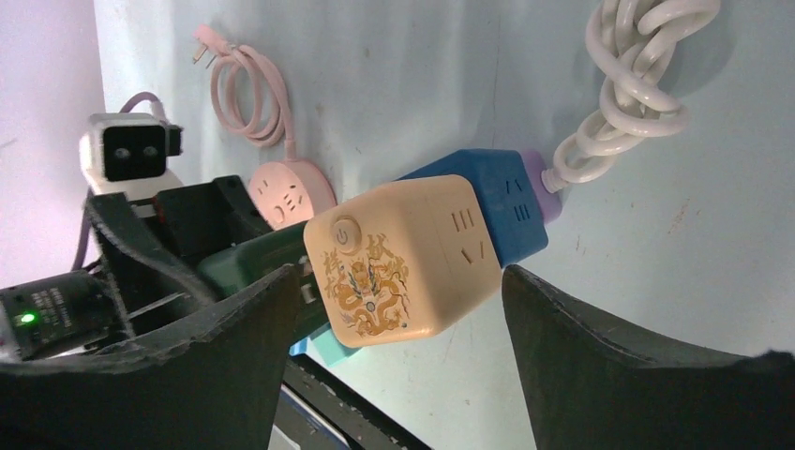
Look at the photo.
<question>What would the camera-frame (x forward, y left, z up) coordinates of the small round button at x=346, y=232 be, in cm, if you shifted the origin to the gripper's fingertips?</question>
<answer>(0.0, 1.9, 1.6)</answer>
